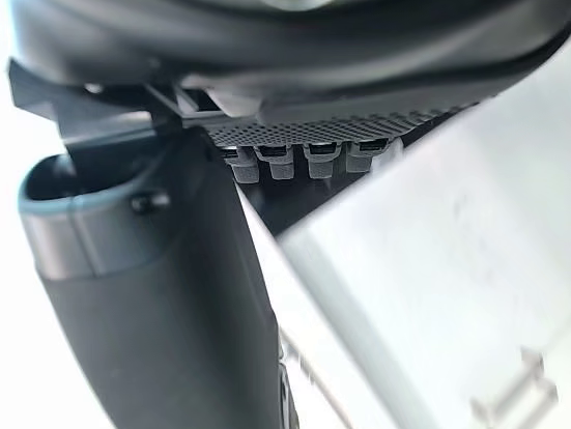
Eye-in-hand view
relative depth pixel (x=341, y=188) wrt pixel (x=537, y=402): -7.7 centimeters
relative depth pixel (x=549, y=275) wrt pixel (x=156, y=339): 43.3 centimeters
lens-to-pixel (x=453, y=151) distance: 43.9 centimeters
